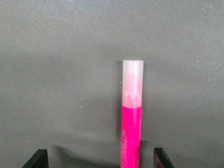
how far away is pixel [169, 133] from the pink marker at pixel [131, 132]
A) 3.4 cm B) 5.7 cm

A)

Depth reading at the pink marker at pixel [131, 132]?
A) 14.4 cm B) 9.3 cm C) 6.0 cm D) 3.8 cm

A)

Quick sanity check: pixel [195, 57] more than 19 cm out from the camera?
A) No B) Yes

A)

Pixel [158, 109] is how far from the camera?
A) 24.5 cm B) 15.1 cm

B)

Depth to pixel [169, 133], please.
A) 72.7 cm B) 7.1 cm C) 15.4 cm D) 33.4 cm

C)

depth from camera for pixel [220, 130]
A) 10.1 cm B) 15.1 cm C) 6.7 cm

B)

